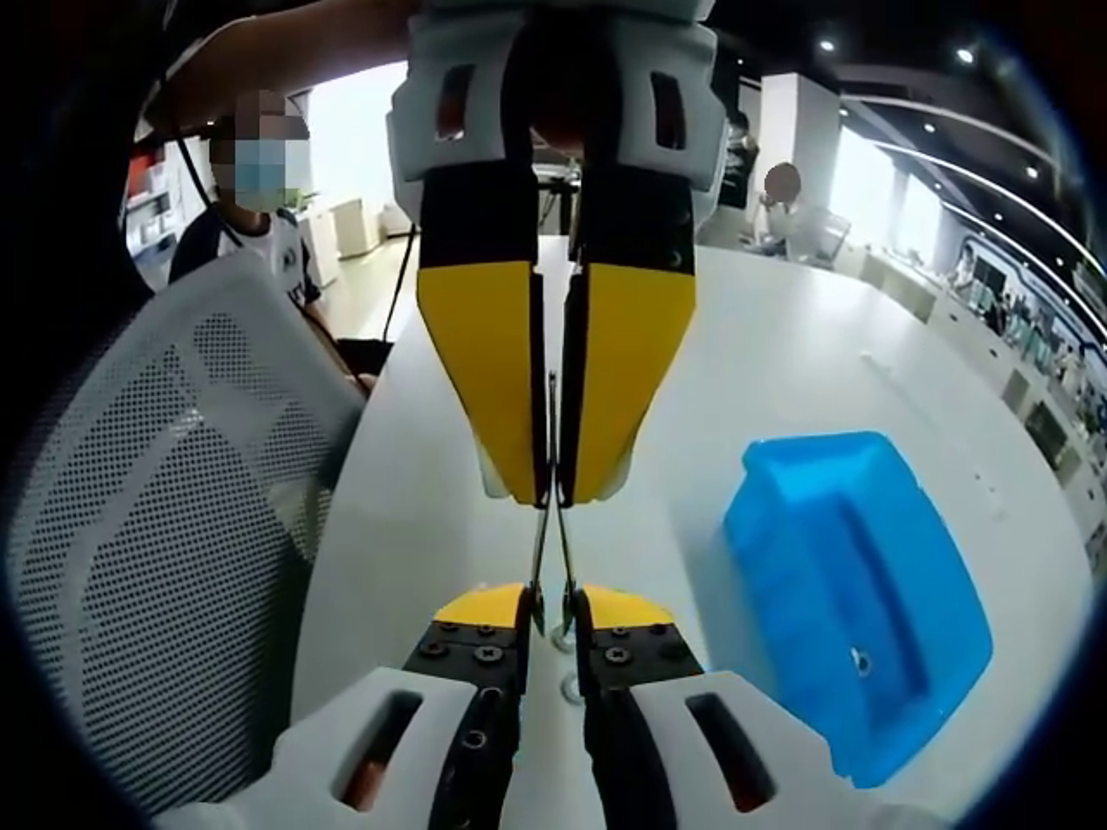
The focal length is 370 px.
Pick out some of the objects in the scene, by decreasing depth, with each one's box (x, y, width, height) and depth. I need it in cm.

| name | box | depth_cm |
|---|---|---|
| white cabinet | [330, 197, 51, 62] | 296.4 |
| white cabinet | [298, 208, 41, 79] | 225.0 |
| gray mesh chair | [785, 206, 66, 62] | 167.6 |
| metal ring | [550, 624, 26, 31] | 13.7 |
| metal ring | [560, 671, 25, 35] | 12.0 |

